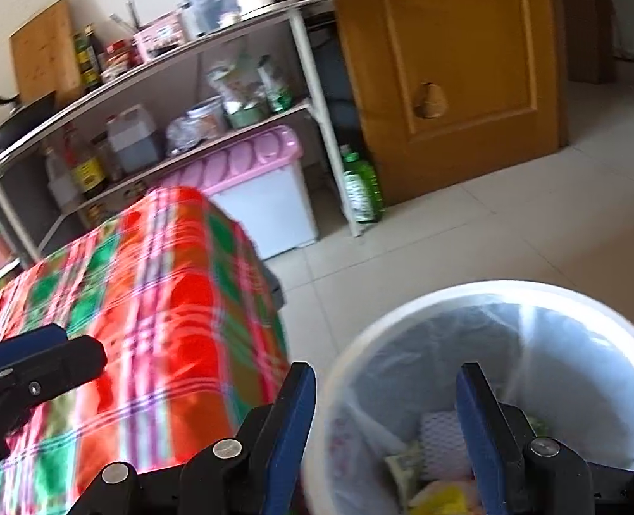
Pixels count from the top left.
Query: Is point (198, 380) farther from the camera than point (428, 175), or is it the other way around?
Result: point (428, 175)
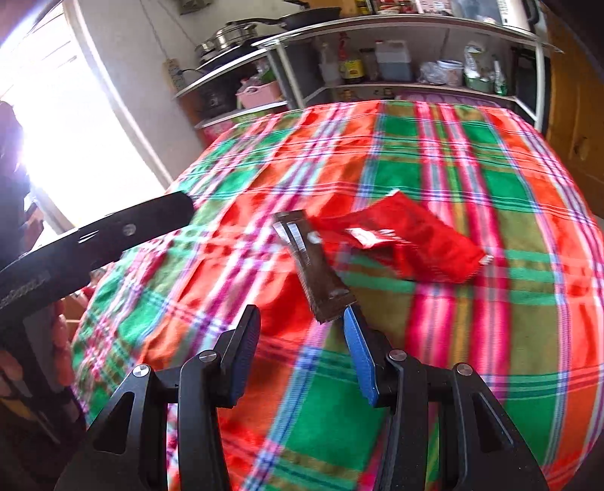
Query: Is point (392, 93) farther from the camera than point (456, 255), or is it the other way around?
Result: point (392, 93)
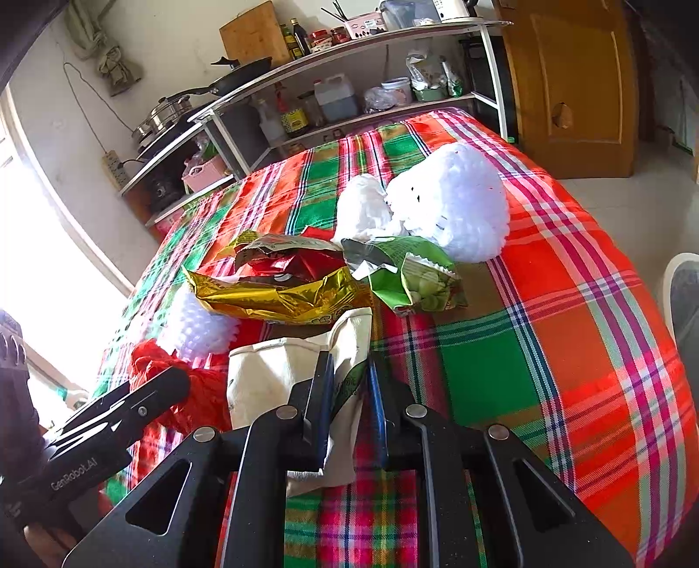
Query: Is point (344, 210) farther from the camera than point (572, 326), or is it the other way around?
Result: point (344, 210)
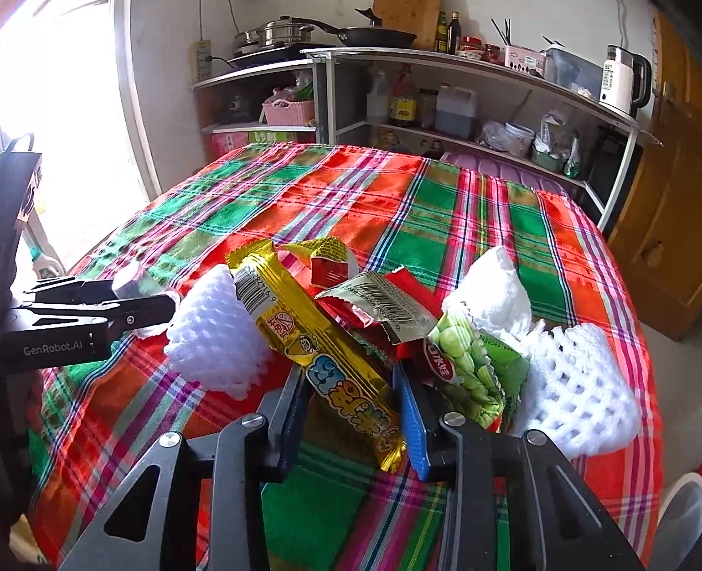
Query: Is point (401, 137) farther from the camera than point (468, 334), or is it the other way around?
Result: point (401, 137)
